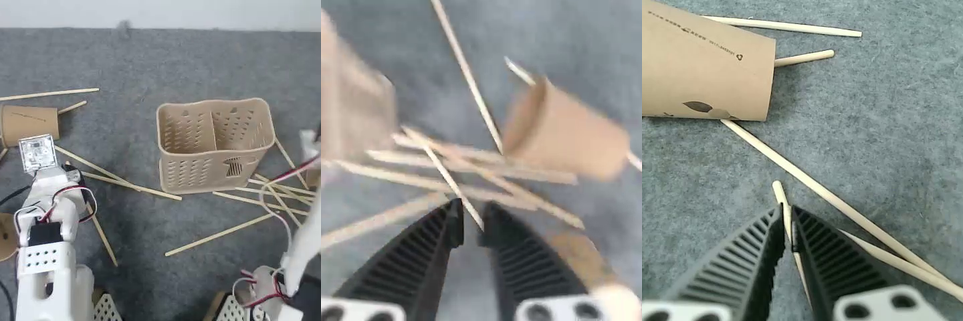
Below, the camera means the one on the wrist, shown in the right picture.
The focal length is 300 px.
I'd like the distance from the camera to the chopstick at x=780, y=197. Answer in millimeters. Around 155 millimetres.
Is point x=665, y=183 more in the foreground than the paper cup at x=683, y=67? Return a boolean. false
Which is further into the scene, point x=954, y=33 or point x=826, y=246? Farther: point x=954, y=33
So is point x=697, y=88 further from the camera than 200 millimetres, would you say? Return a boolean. false
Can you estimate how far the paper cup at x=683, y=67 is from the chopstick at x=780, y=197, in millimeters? They're about 75 millimetres apart.
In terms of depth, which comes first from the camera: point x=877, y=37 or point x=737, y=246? Point x=737, y=246 is nearer.
